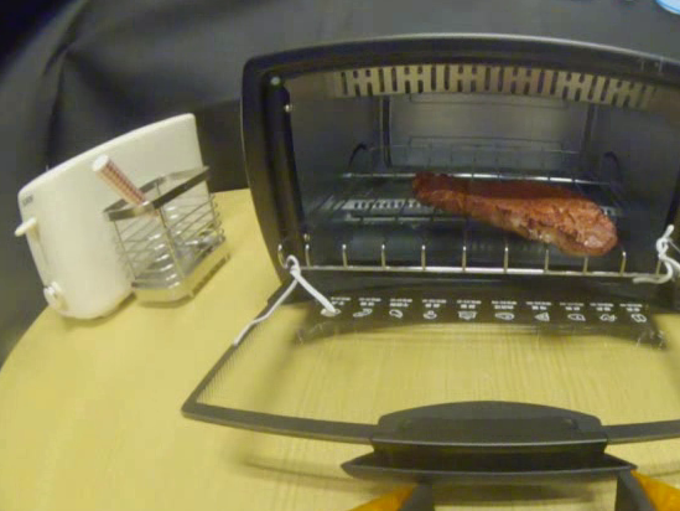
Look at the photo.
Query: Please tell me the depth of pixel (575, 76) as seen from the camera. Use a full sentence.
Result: From the look of it, pixel (575, 76) is 0.168 m from the camera.
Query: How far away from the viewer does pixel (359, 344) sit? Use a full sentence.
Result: From the viewpoint of this photo, pixel (359, 344) is 0.256 m away.
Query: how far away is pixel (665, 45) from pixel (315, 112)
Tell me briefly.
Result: The Euclidean distance from pixel (315, 112) to pixel (665, 45) measures 0.547 m.
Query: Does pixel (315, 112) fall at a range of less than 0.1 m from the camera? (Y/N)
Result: N
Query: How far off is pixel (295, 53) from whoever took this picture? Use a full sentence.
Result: Seen from the camera, pixel (295, 53) lies at a depth of 0.208 m.
